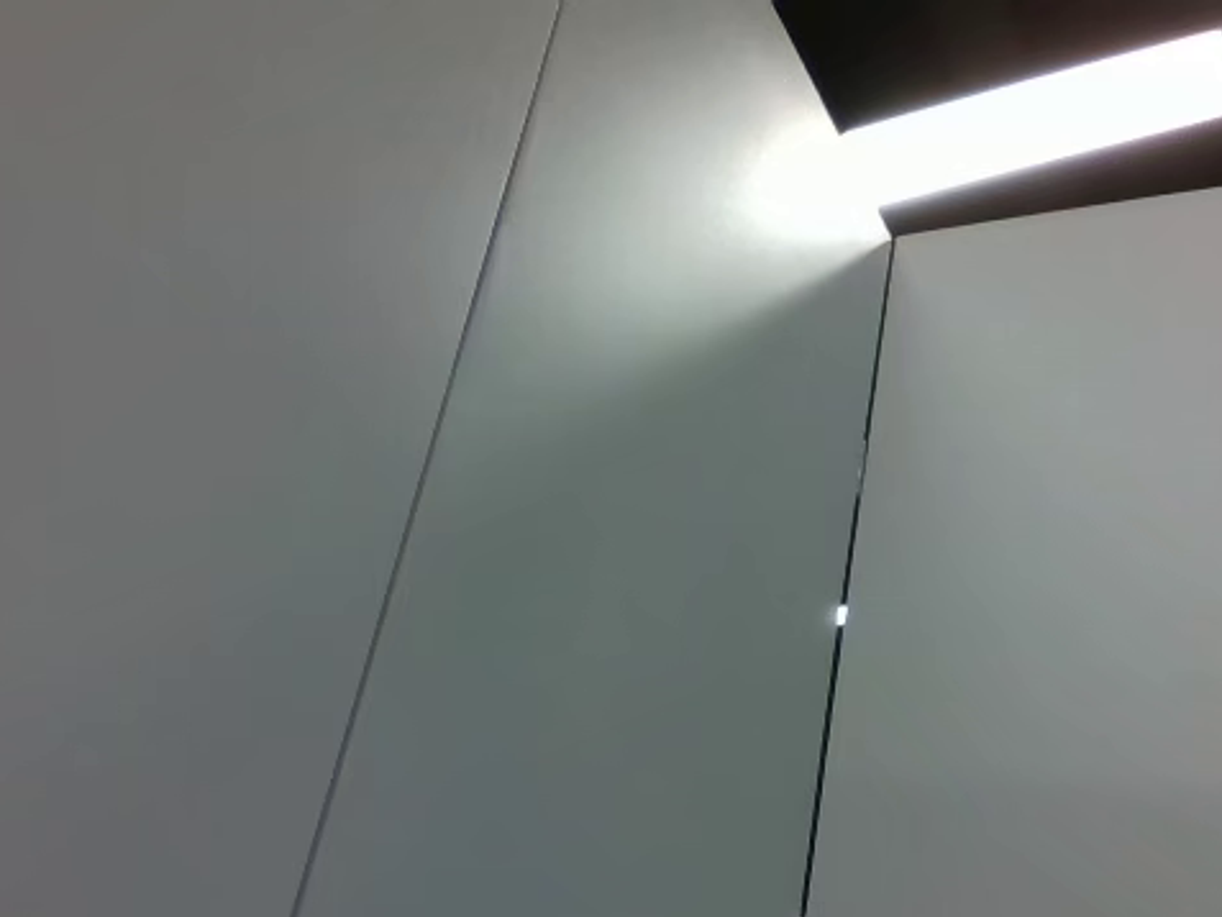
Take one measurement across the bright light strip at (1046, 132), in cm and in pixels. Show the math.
Physical span ≈ 15.0 cm
Edge pixels: (1032, 81), (1054, 160)
Span in the image = sqrt((1054 - 1032)^2 + (160 - 81)^2) = 82 px
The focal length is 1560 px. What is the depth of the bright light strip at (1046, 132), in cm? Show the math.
Depth = focal length * physical span / span in the image = 1560 * 15.0 / 82 = 285.4 cm
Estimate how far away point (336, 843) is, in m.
0.564
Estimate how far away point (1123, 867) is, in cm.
83.9
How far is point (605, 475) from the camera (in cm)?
76.8
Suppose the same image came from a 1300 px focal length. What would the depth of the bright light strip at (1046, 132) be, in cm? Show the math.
Depth = focal length * physical span / span in the image = 1300 * 15.0 / 82 = 237.8 cm
